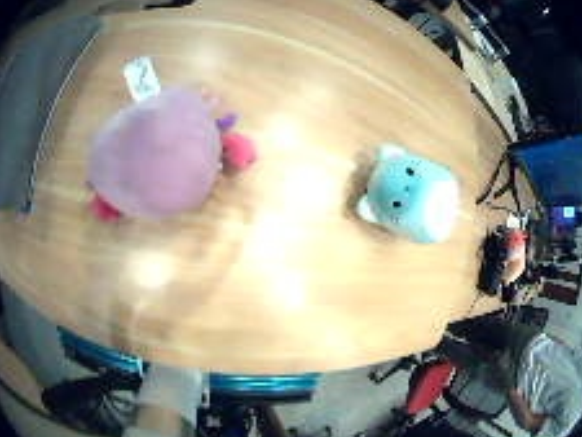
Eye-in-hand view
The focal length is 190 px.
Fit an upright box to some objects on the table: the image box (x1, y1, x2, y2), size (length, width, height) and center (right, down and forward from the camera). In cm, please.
1. light blue plush toy: [357, 145, 460, 243]; [10.5, 9.1, 9.2]; [13.5, -2.5, 21.2] cm

